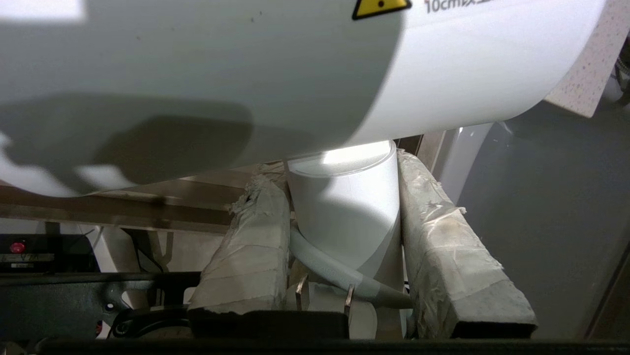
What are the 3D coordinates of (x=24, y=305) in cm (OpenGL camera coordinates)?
(-24.3, -10.5, -26.3)

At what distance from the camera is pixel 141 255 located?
831 millimetres

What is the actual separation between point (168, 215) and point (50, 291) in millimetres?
389

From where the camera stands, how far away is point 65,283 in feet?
0.891

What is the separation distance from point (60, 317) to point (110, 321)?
3.8cm

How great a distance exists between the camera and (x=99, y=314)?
28.1cm

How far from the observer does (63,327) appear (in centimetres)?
27.4

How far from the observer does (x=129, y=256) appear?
79.3 cm

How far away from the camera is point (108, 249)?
754 millimetres

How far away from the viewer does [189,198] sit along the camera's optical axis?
682 millimetres

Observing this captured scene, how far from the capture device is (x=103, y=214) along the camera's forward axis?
59.8cm

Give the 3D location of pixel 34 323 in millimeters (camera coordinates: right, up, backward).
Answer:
(-238, -122, -267)

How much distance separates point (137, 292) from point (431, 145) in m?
0.527

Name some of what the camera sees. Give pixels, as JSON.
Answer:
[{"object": "fat barrel", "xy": [236, 74]}]

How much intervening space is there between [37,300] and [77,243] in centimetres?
56.2
